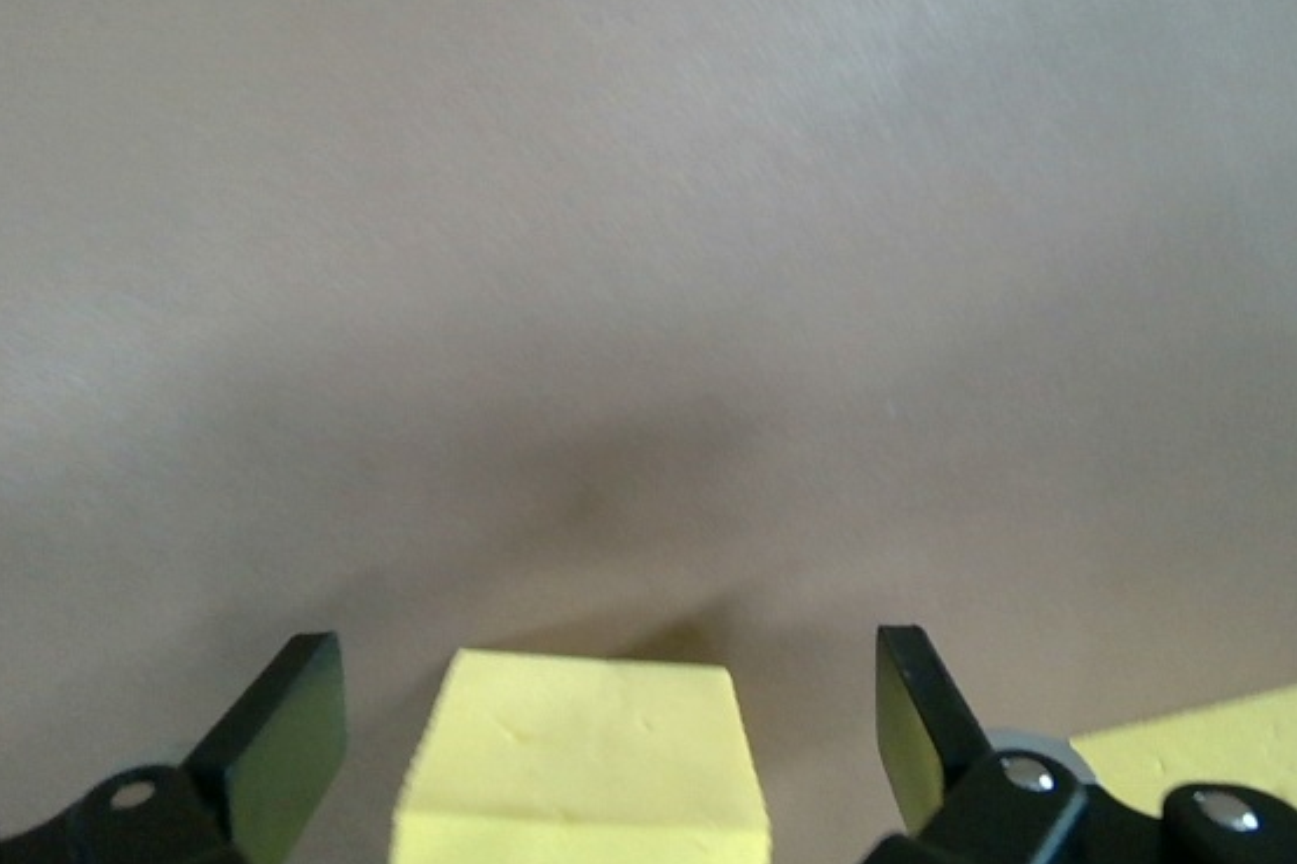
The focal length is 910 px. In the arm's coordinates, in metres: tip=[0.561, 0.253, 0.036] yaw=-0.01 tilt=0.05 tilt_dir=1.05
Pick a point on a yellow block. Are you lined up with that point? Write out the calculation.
Yellow block: pixel (558, 766)
Where the gripper would land: (616, 567)
Error right in the image ~ -0.011 m
Error up in the image ~ -0.022 m
Image right, in the arm's axes = (cos(yaw), sin(yaw)) = (cos(-0.01), sin(-0.01)) = (1.000, -0.010)
Image up, in the arm's axes = (-sin(yaw), cos(yaw)) = (0.010, 1.000)
Move = error right * image right + error up * image up = -0.011 * (1.000, -0.010) + (-0.022) * (0.010, 1.000) = (-0.011, -0.022) m
New position = tip + move = (0.561, 0.253) + (-0.011, -0.022) = (0.550, 0.231) m
Distance to move = sqrt((-0.011)**2 + (-0.022)**2) = 0.025 m
Lined up (within 0.02 m)? 0.025 >= 0.02, so no
